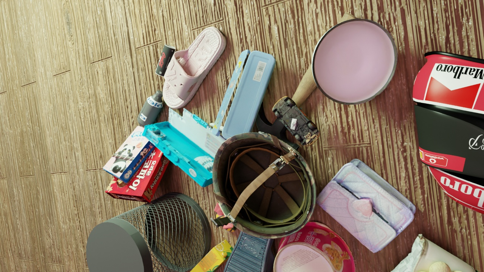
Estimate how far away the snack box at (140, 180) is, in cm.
93.6
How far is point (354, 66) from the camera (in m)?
0.620
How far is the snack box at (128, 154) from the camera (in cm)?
94.0
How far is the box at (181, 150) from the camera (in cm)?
86.0
